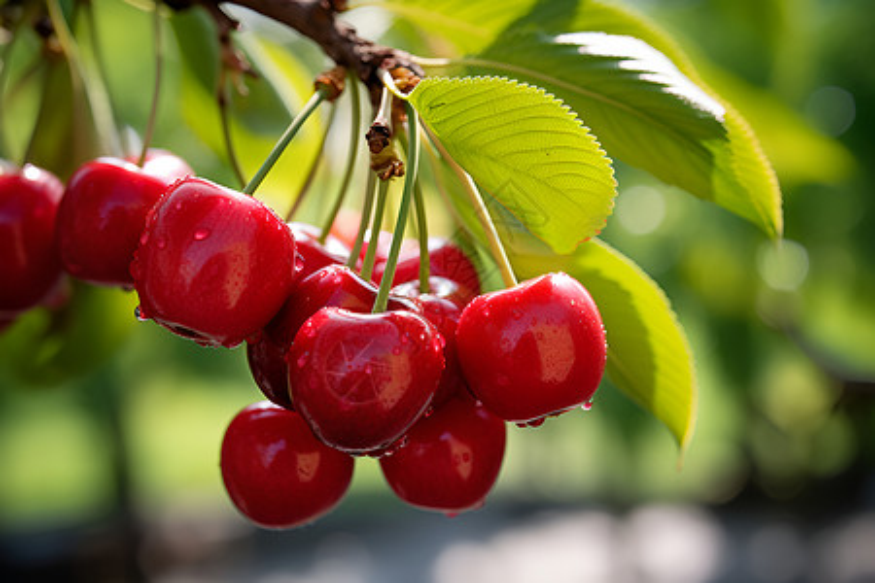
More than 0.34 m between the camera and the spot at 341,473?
No
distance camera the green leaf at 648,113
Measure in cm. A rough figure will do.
24 cm
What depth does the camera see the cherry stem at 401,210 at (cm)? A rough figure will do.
22 cm
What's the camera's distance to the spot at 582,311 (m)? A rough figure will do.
0.22 m
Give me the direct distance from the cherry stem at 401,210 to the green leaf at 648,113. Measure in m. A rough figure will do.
0.05 m
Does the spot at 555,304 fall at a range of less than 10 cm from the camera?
No
